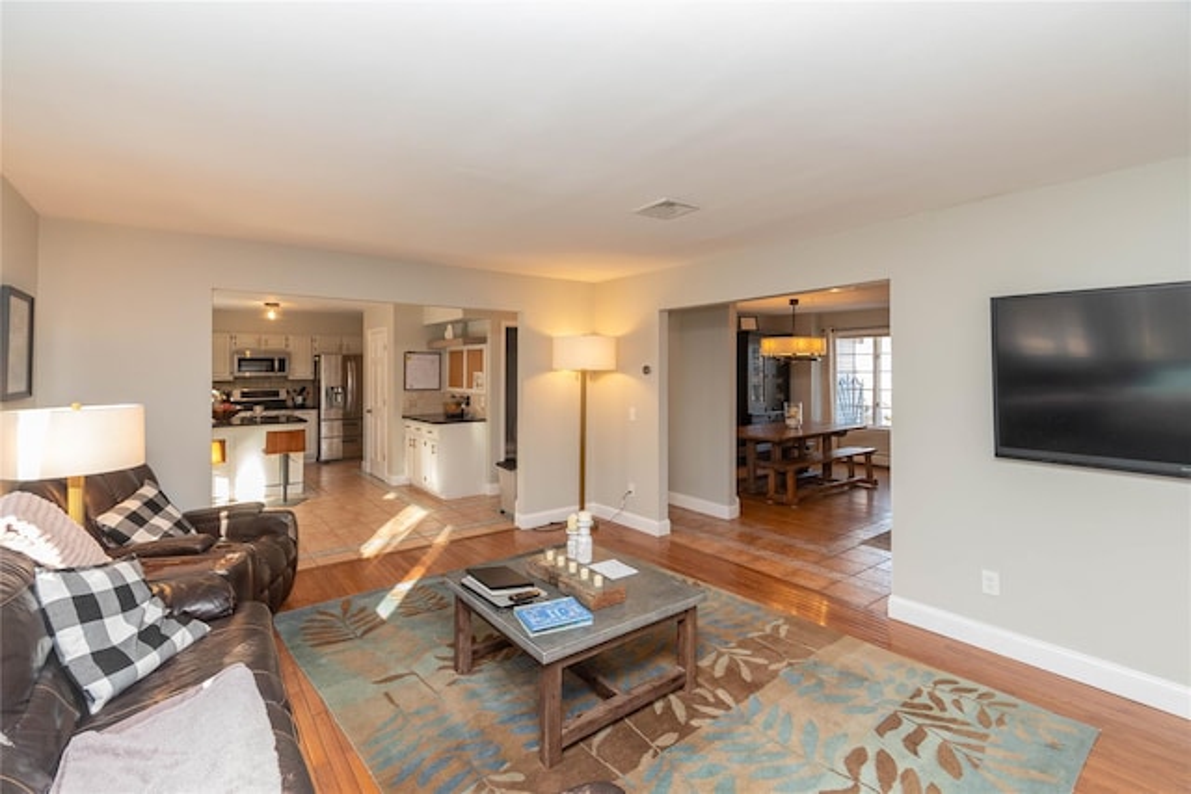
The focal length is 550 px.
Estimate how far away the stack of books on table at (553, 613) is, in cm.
228.1
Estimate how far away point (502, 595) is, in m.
2.447
